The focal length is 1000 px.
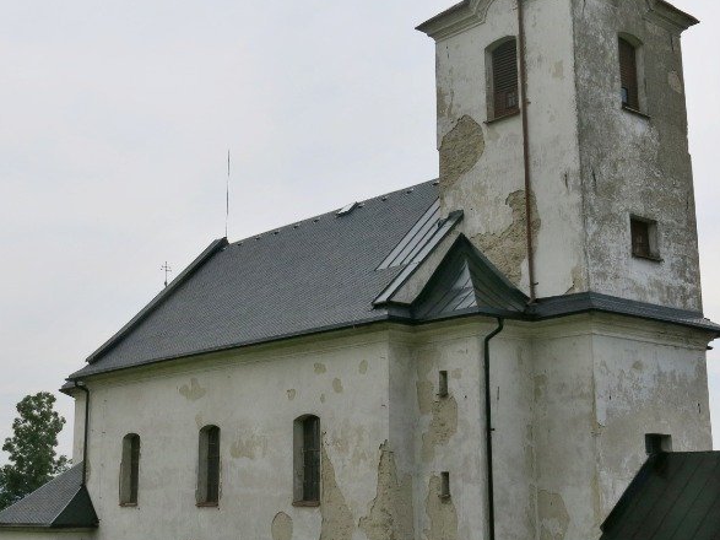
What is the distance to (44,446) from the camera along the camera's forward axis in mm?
45557

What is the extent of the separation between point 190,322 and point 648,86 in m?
12.1

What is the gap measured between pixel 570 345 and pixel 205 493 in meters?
8.84

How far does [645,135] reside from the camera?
1905 cm

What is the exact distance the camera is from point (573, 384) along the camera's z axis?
17.1 metres

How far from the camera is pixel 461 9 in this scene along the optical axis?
20.0 metres

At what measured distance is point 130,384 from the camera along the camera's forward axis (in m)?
24.5

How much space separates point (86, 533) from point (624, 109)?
630 inches

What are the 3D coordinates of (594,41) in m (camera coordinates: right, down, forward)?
(4.35, -4.25, 18.42)

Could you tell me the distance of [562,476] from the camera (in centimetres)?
1692

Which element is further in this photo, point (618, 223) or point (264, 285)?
point (264, 285)

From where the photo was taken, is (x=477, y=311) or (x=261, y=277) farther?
(x=261, y=277)

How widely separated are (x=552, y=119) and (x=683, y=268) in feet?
13.1

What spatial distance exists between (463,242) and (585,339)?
325 centimetres

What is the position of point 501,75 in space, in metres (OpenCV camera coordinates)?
(2.78, -3.83, 19.60)

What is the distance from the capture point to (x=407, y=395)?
17733 mm

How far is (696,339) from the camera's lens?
61.5 feet

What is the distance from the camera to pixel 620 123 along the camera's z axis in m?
18.6

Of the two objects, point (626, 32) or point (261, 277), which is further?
point (261, 277)

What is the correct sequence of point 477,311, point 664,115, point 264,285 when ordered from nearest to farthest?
point 477,311 → point 664,115 → point 264,285

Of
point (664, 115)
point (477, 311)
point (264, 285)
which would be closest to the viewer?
point (477, 311)

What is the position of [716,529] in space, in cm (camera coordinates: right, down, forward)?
(528, 383, 1485)

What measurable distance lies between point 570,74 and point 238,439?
9.75m
